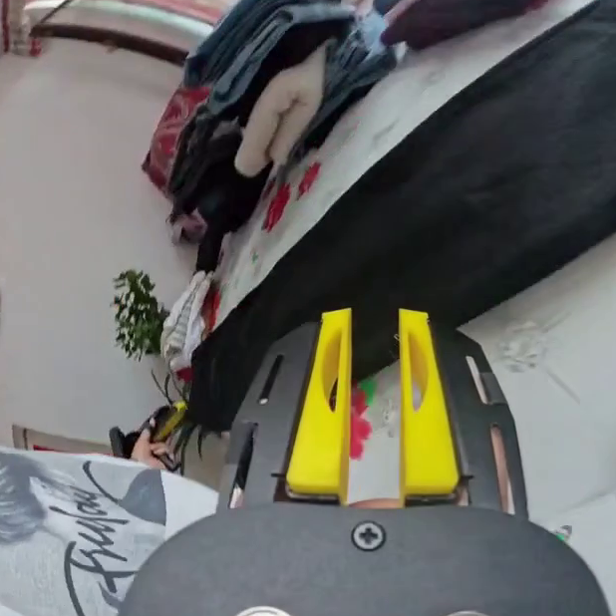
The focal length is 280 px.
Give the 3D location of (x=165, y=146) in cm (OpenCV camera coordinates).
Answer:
(-83.2, -89.7, 134.7)

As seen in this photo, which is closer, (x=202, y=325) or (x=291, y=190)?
(x=291, y=190)

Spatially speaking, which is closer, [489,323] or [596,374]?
[596,374]

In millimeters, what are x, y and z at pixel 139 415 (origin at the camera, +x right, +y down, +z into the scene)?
(-1122, 667, 1590)

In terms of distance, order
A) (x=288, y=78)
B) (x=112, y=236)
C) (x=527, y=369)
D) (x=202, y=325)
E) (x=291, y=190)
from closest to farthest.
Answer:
(x=527, y=369)
(x=288, y=78)
(x=291, y=190)
(x=202, y=325)
(x=112, y=236)

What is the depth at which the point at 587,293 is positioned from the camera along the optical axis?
0.12m

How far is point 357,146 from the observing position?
451mm

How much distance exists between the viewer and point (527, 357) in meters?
0.15

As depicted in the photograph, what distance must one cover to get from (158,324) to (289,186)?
97.3 cm

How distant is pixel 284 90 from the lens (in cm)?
48.9

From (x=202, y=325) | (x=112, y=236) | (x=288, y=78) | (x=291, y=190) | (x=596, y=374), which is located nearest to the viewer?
(x=596, y=374)

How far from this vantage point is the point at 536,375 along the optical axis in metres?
0.14

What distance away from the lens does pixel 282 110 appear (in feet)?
1.76

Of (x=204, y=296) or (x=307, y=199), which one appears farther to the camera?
(x=204, y=296)

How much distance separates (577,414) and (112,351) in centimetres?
202.9

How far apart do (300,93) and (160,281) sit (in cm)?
159.0

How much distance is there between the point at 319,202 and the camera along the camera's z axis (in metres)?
0.53

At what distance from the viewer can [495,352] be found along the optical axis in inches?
6.69

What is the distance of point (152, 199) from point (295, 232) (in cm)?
163.9

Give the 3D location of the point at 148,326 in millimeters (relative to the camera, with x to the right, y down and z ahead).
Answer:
(-783, 82, 1263)

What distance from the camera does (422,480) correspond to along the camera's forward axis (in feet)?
0.18

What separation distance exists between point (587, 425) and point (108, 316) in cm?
204.5

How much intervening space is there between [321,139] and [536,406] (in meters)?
0.67
